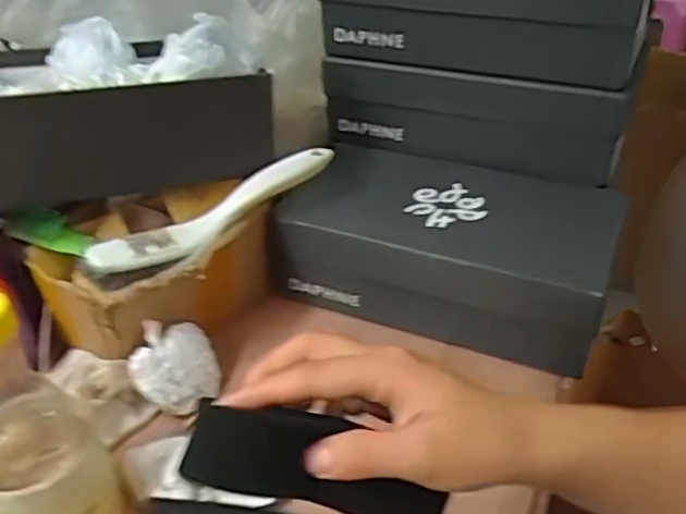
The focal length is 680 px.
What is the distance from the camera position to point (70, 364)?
1.861ft

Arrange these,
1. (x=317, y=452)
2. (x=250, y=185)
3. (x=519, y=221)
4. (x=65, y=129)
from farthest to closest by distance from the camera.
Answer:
(x=519, y=221) > (x=250, y=185) > (x=65, y=129) > (x=317, y=452)

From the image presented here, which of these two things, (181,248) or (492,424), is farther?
(181,248)

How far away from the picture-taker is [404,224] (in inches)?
24.17

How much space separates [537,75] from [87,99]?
0.390 meters

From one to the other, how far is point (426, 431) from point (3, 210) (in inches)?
16.36

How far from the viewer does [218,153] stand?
0.624 m

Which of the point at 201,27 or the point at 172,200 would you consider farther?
the point at 172,200

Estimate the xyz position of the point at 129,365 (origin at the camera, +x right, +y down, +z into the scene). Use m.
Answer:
(-0.170, 0.086, 0.544)

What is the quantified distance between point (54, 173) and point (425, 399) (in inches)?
15.35

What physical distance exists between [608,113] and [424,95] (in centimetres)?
17.6

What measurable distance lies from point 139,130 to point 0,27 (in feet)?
0.975

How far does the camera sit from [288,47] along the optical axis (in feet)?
2.317

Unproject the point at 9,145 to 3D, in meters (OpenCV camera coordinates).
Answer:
(-0.255, -0.085, 0.522)

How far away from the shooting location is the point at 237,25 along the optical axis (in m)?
0.679

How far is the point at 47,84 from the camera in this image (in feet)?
1.858

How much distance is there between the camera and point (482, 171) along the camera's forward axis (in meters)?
0.677

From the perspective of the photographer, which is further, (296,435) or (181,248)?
(181,248)

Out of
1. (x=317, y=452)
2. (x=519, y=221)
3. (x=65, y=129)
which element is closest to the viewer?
(x=317, y=452)

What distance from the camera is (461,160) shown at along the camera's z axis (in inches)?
27.01

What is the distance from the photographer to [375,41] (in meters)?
0.687

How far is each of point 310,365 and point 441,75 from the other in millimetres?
436

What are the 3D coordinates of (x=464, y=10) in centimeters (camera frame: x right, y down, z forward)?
(11.1, -22.6, 62.7)
